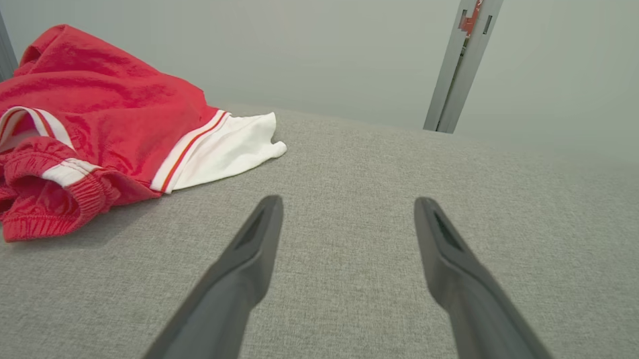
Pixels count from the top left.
Guess how far pixel (39, 74) is from the lens. (in meters)
0.295 m

please estimate depth for pixel (469, 287)
(in meters)
0.071 m

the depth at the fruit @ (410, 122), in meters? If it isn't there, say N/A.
N/A

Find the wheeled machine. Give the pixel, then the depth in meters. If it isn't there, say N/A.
N/A

Where in the image do you see the garment, and how far from the camera (in meters)? If it isn't there, say N/A.
(77, 133), 0.255 m

